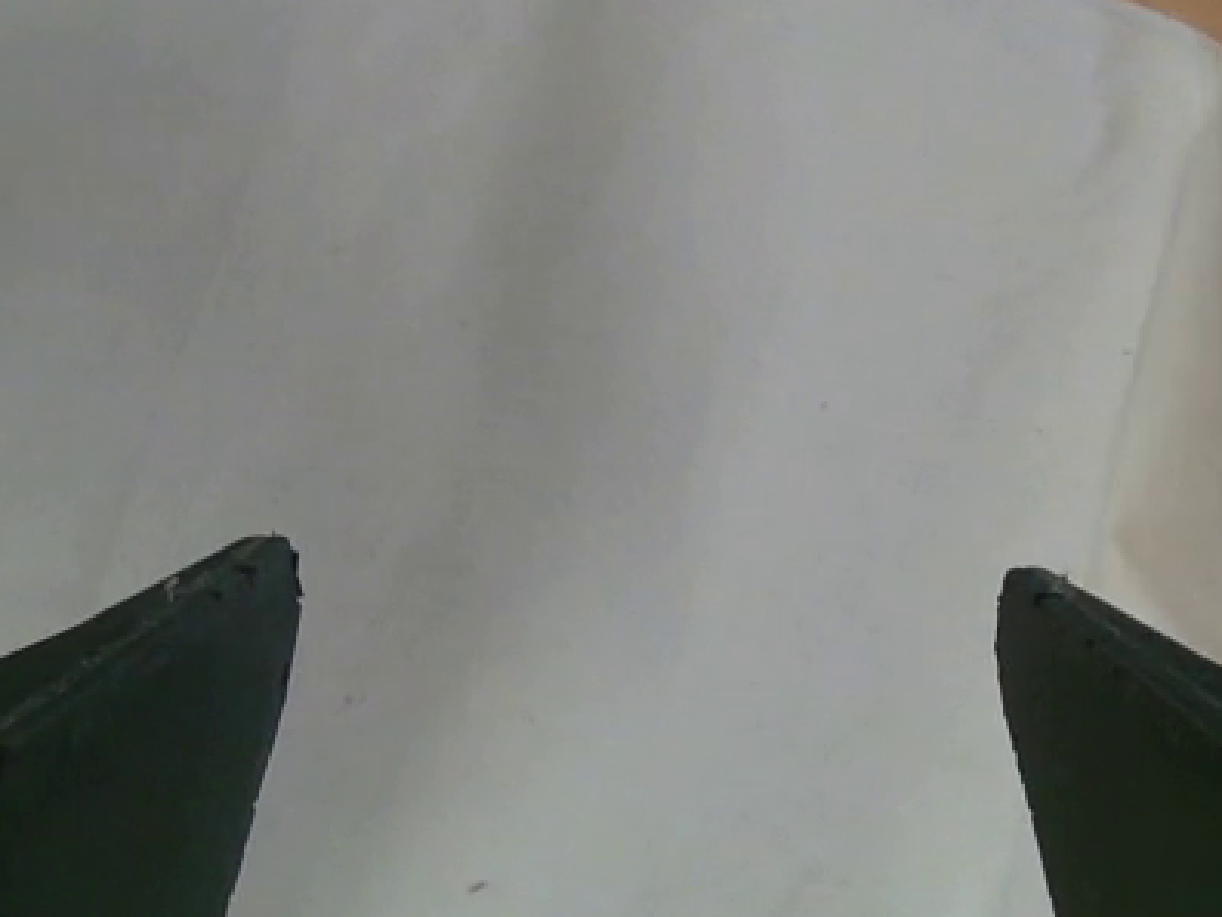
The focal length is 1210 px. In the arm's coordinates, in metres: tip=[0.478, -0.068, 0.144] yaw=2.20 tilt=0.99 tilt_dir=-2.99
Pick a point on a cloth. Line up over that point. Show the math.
Cloth: at (452, 106)
Where the gripper would land: (306, 493)
Error right in the picture ~ 0.029 m
Error up in the picture ~ 0.082 m
Picture right, in the arm's axes = (cos(yaw), sin(yaw)) = (cos(2.20), sin(2.20)) = (-0.589, 0.808)
Picture up, in the arm's axes = (-sin(yaw), cos(yaw)) = (-0.808, -0.589)
Move = error right * picture right + error up * picture up = 0.029 * (-0.589, 0.808) + 0.082 * (-0.808, -0.589) = (-0.083, -0.025) m
New position = tip + move = (0.478, -0.068) + (-0.083, -0.025) = (0.395, -0.093) m
Distance to move = sqrt((-0.083)**2 + (-0.025)**2) = 0.087 m
Lined up already (within 0.02 m)? 0.087 >= 0.02, so no
